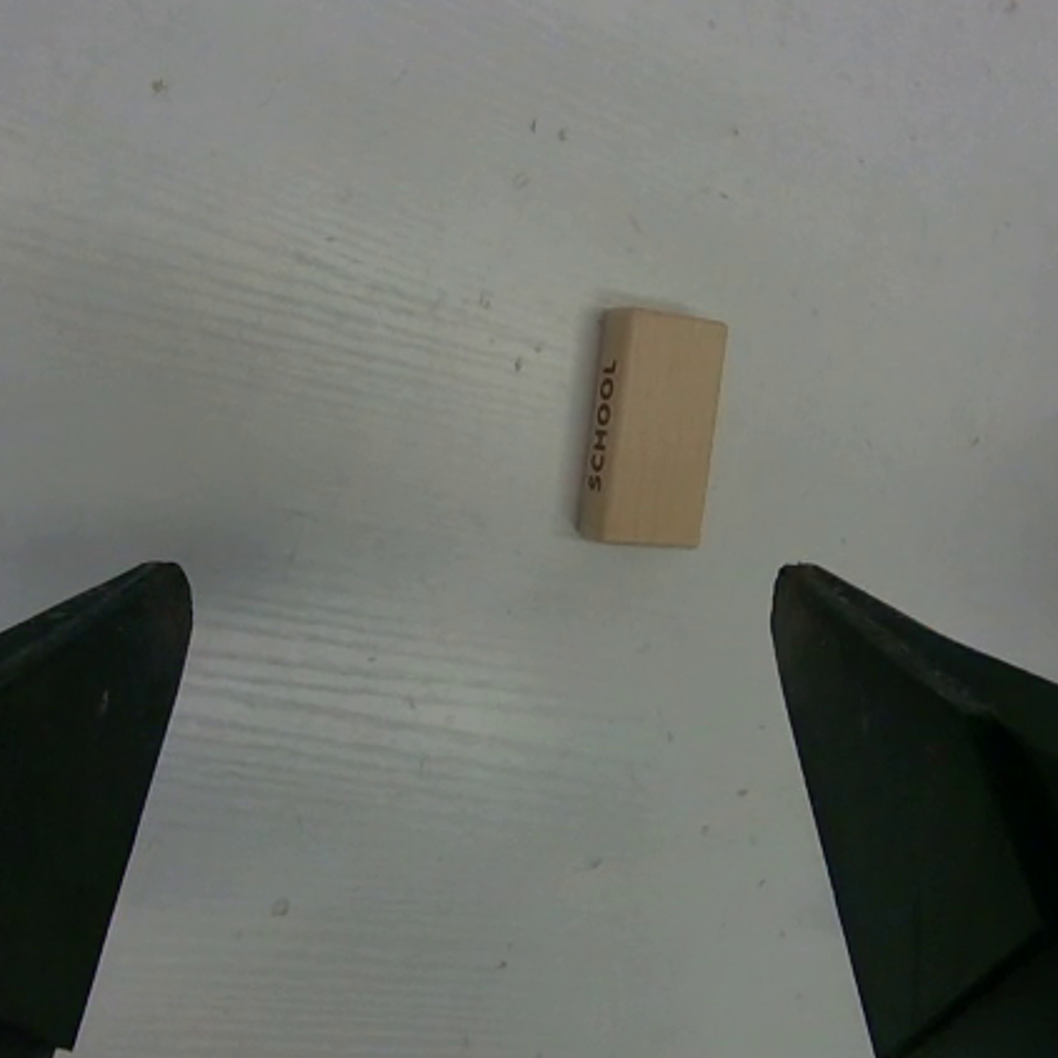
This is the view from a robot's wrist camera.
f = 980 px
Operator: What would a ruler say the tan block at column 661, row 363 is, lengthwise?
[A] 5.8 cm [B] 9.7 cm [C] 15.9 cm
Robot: [A]
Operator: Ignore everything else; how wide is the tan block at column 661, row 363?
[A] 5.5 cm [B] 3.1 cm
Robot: [B]
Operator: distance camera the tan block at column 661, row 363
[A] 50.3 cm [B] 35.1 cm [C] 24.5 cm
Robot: [C]
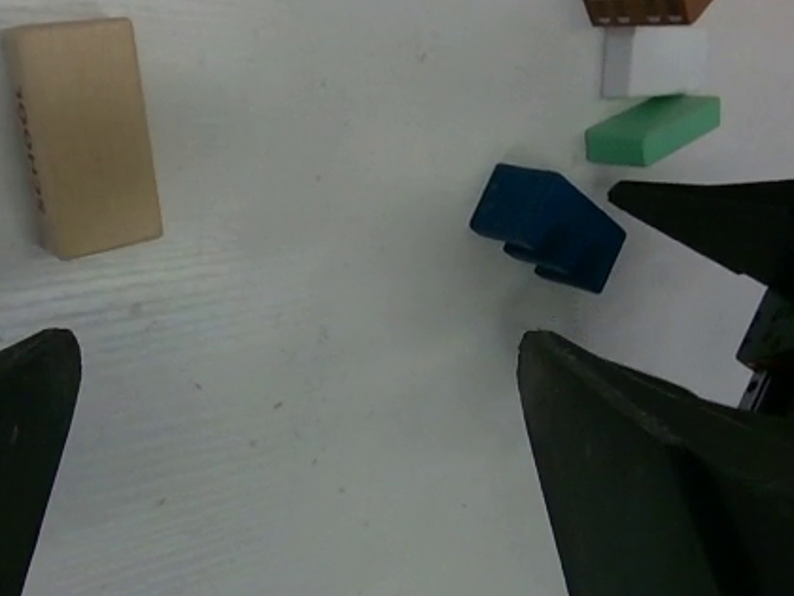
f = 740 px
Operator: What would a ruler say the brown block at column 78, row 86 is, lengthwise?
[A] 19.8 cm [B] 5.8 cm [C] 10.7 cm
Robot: [B]
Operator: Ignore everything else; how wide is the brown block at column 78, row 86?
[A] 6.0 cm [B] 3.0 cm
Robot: [B]
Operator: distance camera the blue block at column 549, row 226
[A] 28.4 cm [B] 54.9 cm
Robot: [A]
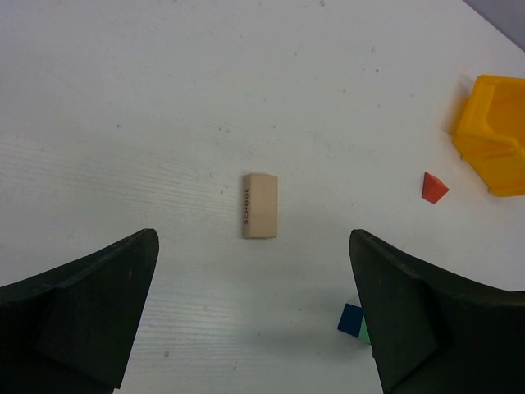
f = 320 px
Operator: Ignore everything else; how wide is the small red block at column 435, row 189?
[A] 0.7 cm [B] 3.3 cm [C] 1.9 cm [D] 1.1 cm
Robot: [B]
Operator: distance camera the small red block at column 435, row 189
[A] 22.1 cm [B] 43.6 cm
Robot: [B]
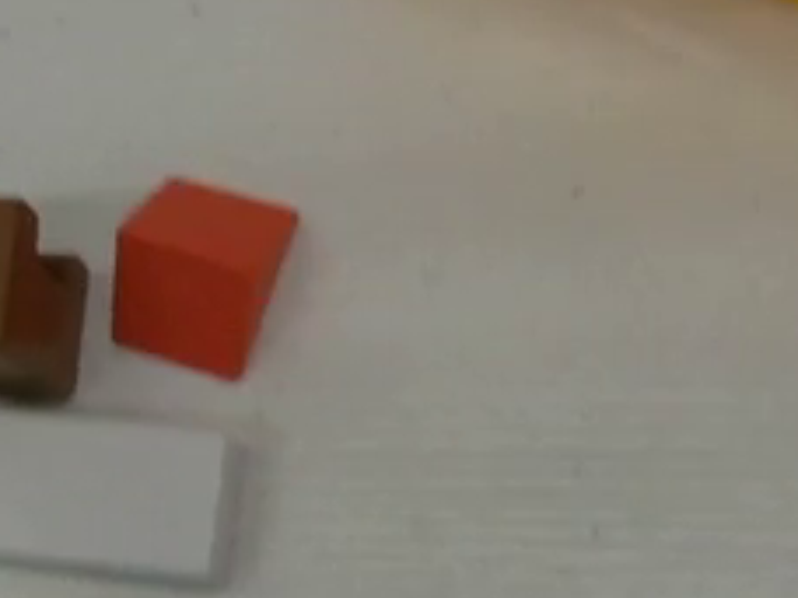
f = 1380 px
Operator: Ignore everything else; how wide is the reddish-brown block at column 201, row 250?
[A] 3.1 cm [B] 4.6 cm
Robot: [A]
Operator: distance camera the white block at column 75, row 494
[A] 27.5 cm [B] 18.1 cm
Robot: [A]
